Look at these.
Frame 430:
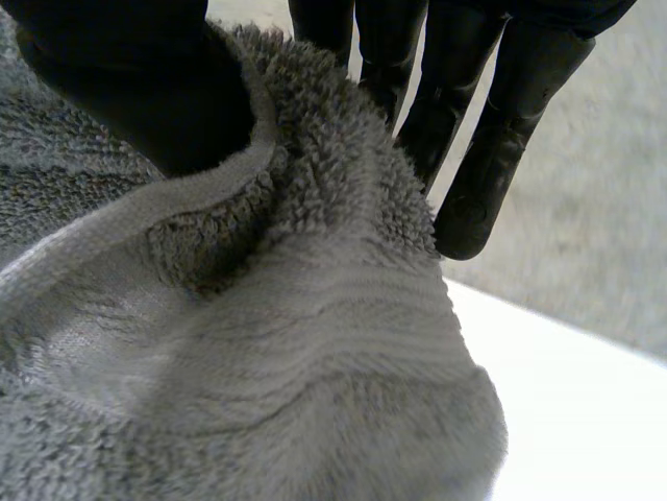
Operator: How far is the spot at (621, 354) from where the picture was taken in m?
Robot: 0.548 m
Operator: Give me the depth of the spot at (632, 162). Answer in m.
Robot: 0.529 m
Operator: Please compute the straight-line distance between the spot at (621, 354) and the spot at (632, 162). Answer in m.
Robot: 0.255 m
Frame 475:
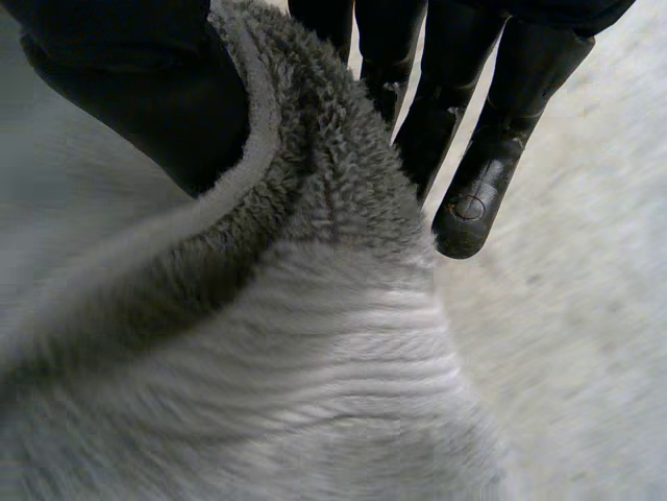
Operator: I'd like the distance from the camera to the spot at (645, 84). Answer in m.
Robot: 0.290 m
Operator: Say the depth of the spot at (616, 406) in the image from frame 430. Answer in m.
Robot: 0.436 m
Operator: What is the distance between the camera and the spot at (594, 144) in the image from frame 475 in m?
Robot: 0.291 m
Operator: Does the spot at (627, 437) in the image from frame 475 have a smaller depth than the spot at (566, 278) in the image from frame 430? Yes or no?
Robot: Yes
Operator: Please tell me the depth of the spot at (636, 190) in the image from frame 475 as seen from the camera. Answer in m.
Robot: 0.286 m
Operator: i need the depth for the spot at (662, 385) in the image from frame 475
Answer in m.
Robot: 0.274 m
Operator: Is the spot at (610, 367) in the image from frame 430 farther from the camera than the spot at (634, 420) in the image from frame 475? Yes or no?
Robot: Yes
